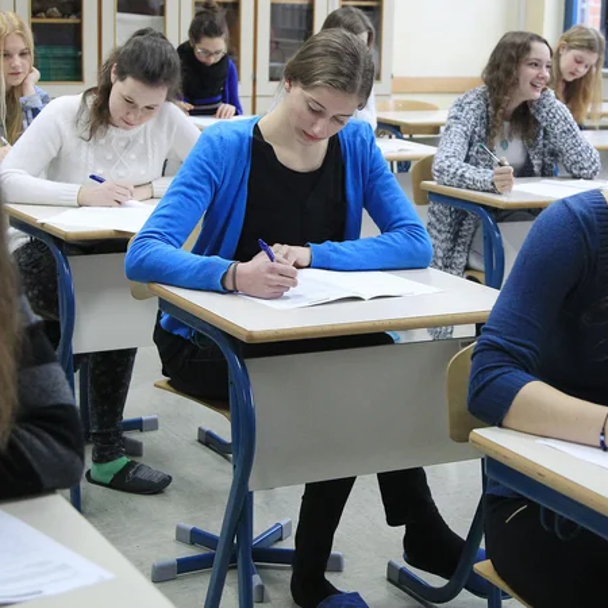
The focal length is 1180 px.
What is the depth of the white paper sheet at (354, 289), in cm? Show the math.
Opposite edges: (247, 297), (412, 280)
Physical size ≈ 32.1 cm
Size in the image = √((412 - 247)² + (297 - 280)²) = 166 px
Depth = focal length × physical size / size in the image = 1180 × 32.1 / 166 = 228.2 cm
